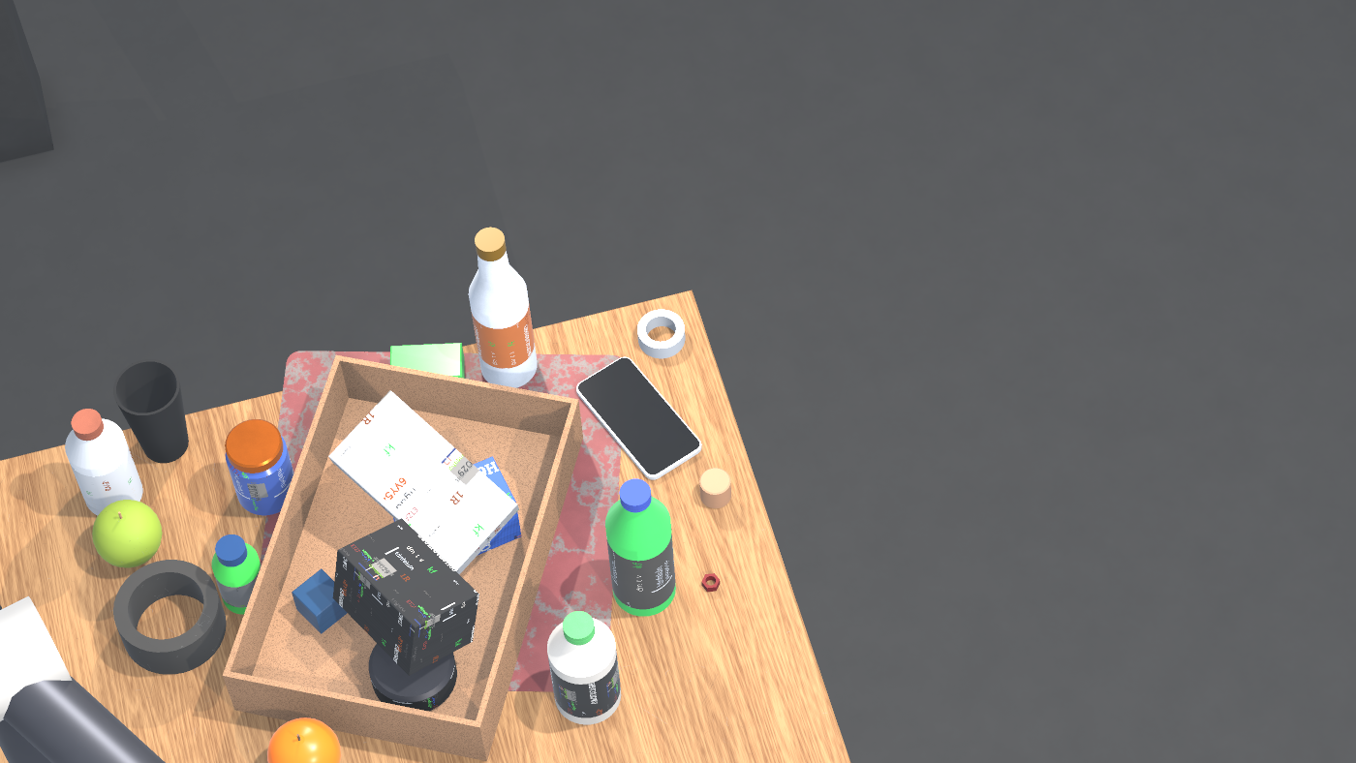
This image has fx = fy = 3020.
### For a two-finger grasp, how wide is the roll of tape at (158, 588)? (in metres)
0.10 m

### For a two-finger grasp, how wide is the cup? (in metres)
0.06 m

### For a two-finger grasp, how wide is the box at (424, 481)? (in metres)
0.09 m

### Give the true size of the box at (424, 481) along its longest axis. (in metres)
0.18 m

